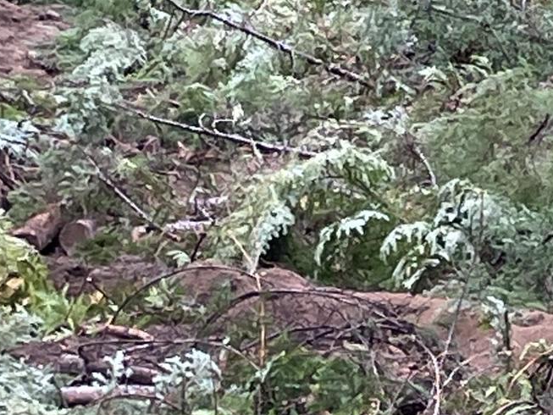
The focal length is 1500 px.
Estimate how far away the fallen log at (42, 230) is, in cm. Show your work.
Opposite edges: (64, 208), (35, 250)
Real size: about 30.8 cm
Size in the image = sqrt((64 - 35)^2 + (250 - 208)^2) = 51 px
Distance from the camera = focal length * real size / size in the image = 1500 * 30.8 / 51 = 905.9 cm
